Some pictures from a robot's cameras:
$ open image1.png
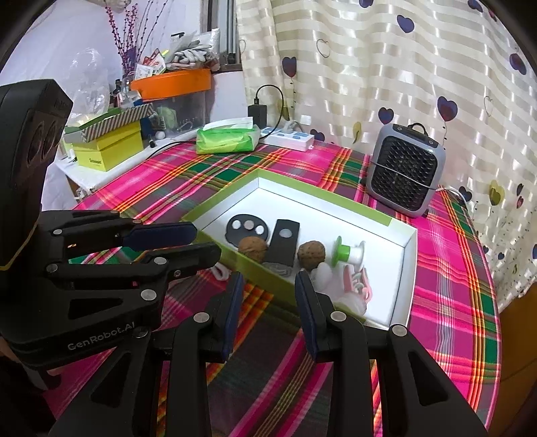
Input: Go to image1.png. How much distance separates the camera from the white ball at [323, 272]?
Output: I'd estimate 175mm.
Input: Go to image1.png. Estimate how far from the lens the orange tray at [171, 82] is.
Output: About 430mm.
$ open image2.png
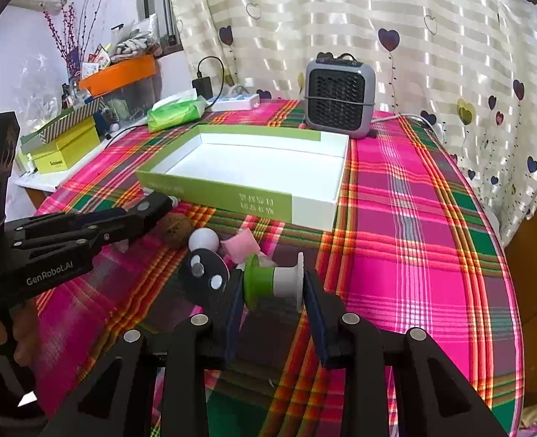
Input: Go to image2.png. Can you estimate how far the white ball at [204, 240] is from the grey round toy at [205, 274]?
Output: About 32mm.
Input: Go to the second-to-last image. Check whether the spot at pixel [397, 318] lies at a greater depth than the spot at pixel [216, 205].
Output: no
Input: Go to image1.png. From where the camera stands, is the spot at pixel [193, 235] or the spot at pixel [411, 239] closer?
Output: Should be the spot at pixel [193, 235].
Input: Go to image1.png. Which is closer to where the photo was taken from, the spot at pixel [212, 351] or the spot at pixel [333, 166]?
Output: Closer: the spot at pixel [212, 351]
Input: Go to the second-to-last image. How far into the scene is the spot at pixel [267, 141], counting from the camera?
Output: Roughly 477mm.
